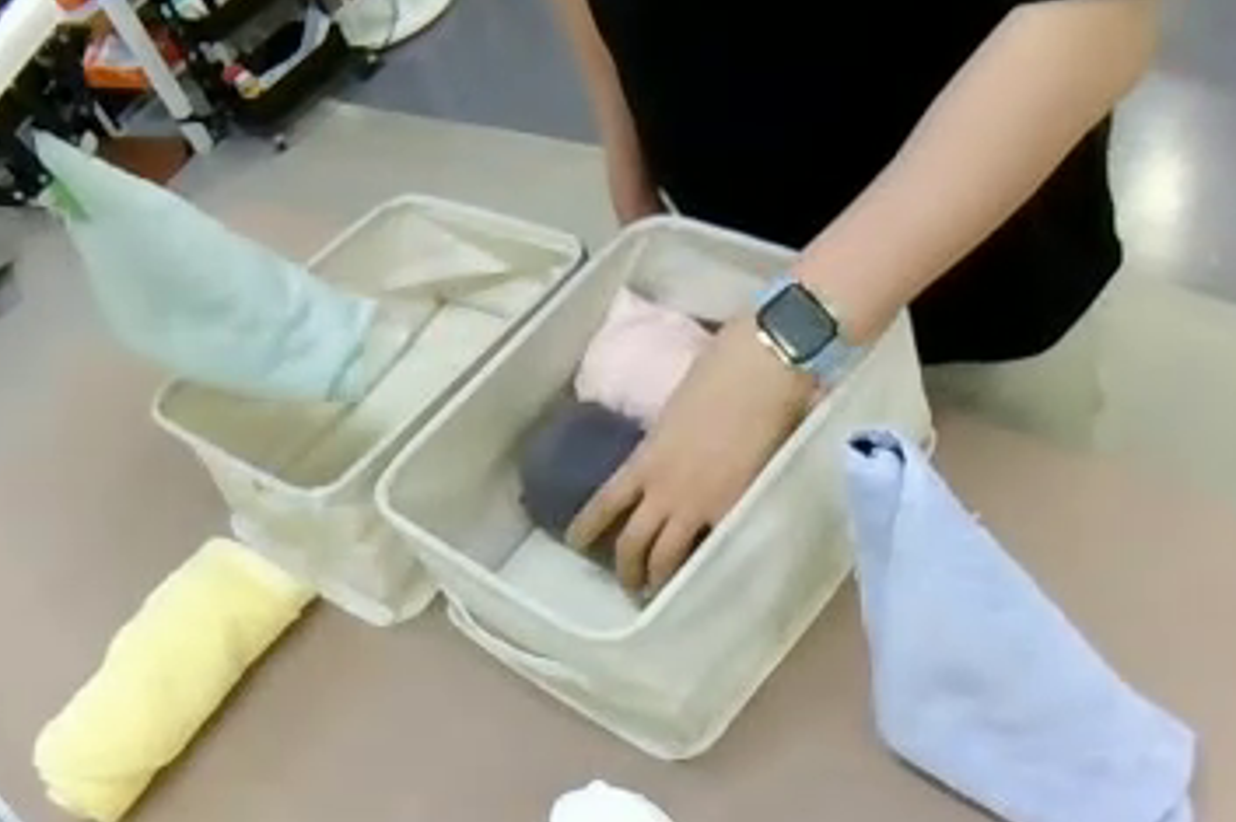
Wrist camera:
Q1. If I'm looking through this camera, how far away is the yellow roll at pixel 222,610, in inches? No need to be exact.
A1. 33 inches

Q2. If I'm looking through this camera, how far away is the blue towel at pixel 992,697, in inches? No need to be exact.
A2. 24 inches

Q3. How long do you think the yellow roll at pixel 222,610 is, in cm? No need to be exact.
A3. 22 centimeters

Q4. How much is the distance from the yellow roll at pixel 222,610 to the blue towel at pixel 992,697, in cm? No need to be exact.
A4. 51 centimeters

